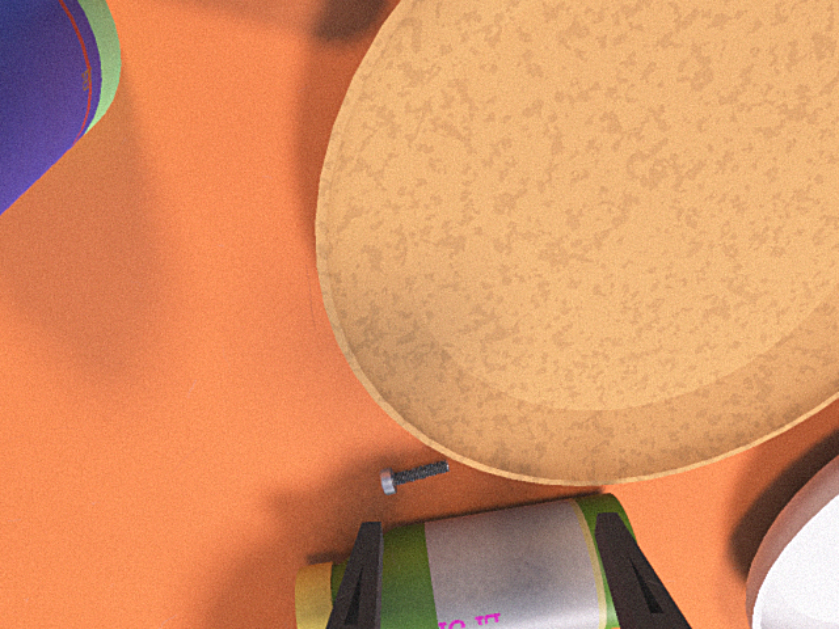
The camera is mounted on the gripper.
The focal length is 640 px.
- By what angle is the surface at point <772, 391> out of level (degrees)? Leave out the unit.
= 30
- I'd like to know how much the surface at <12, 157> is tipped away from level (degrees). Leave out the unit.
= 90
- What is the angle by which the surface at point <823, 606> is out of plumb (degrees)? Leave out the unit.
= 90
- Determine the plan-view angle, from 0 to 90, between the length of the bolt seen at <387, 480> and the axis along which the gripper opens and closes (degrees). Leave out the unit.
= 12
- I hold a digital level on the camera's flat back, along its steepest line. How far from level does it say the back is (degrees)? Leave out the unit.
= 34
